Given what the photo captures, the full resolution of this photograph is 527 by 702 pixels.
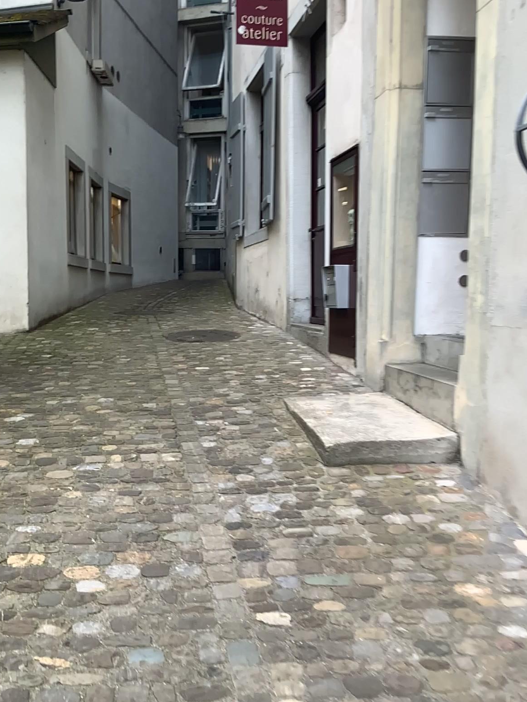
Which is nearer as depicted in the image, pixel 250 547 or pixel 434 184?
pixel 250 547

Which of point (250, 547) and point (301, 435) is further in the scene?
point (301, 435)

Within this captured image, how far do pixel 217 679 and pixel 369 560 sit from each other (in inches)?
32.5

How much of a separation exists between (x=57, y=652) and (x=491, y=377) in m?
2.05

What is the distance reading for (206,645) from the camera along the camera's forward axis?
2.09 m

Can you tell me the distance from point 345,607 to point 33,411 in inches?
97.9

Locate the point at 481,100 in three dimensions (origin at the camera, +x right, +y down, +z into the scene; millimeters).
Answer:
(940, -1085, 3148)

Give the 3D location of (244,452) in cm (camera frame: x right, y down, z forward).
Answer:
(-10, 50, 356)

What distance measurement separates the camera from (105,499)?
9.76ft

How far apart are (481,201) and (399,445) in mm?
1193

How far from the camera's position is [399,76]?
4483mm

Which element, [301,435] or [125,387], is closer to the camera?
[301,435]

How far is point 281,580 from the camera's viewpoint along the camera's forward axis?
2445 mm

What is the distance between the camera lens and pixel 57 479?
10.4 feet

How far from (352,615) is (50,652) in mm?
917

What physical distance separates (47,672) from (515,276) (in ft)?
7.29

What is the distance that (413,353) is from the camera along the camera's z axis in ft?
15.1

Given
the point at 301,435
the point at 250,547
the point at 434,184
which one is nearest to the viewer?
the point at 250,547

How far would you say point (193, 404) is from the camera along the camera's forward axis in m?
4.34

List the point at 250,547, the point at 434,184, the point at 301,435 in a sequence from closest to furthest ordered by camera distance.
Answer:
1. the point at 250,547
2. the point at 301,435
3. the point at 434,184

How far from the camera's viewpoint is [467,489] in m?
3.18

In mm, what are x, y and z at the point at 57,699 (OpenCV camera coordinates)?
(-531, 900, 1850)

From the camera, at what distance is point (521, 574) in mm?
2547
